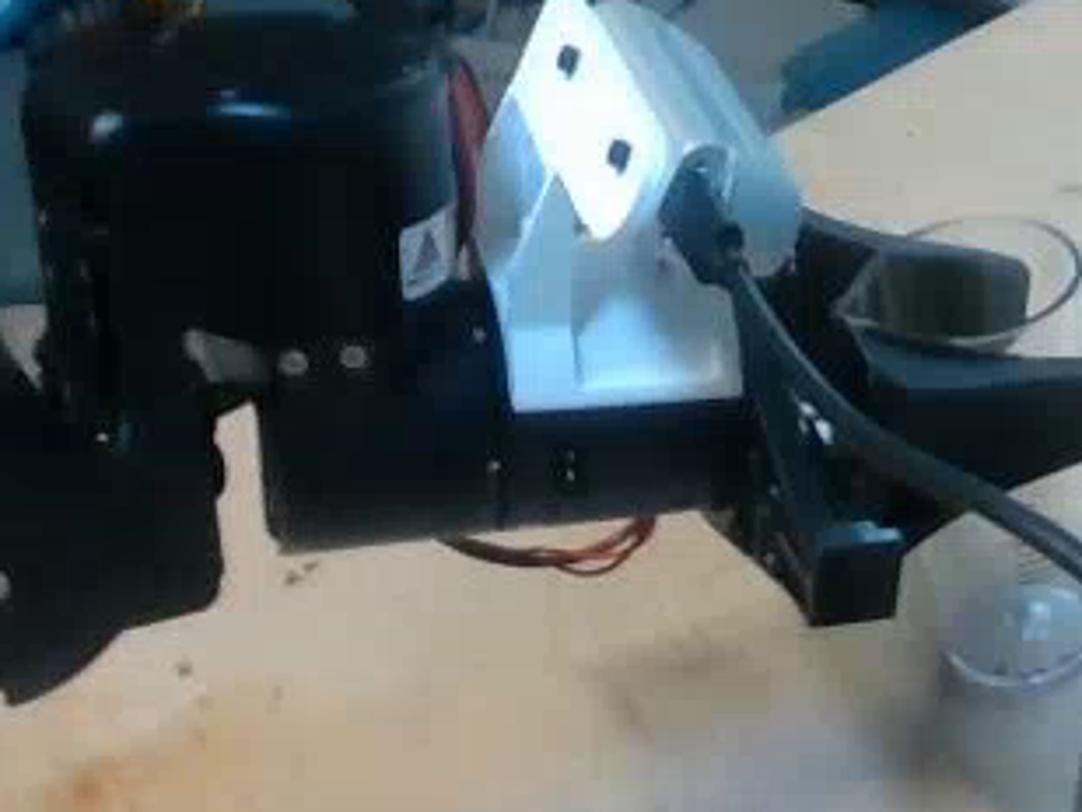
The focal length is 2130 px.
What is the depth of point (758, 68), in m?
2.414
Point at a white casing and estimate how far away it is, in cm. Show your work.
Position in the image: (607, 323)
Opposite edges: (562, 412), (693, 43)
Span in pixels = sqrt((693 - 562)**2 + (412 - 43)**2) = 392 px
True span ~ 7.9 cm
Distance from the camera = focal length * true span / span in pixels = 2130 * 7.9 / 392 = 42.9 cm
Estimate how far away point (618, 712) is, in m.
0.567
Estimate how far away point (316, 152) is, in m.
0.385
